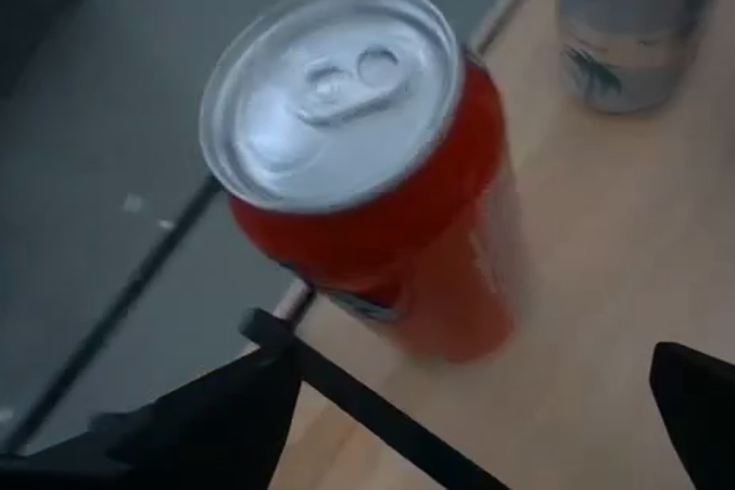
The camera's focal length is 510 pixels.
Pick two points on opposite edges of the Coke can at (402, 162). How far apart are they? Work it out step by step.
Real size ≈ 5.7 cm
Opposite edges: (277, 261), (495, 89)
Size in the image = √((495 - 277)² + (261 - 89)²) = 278 px
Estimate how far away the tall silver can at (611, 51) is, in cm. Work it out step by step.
Real size ≈ 4.8 cm
Opposite edges: (562, 51), (694, 51)
Size in the image = 694 - 562 = 132 px
Distance = focal length × real size / size in the image = 510 × 4.8 / 132 = 18.5 cm
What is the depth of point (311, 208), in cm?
9.2
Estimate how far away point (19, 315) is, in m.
1.541
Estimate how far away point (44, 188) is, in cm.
169.1
